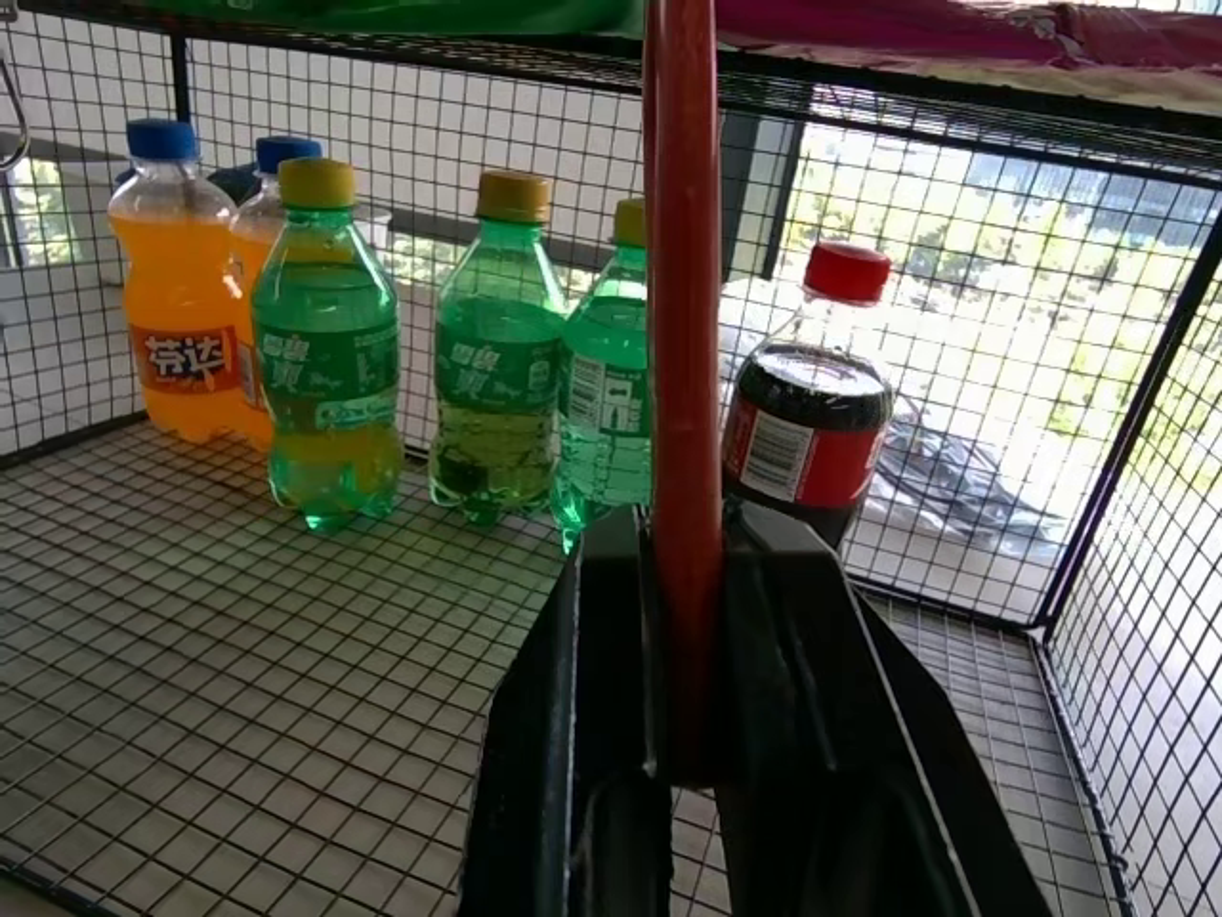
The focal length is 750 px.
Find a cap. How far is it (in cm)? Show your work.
Location: (510, 195)
Edge pixels: (478, 197), (548, 197)
Size in pixels = 548 − 478 = 70 px
Real size ≈ 2.9 cm
Depth = focal length × real size ÷ size in pixels = 750 × 2.9 ÷ 70 = 31.1 cm
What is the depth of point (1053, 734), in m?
0.288
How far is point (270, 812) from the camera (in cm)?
21.3
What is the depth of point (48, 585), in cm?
28.3
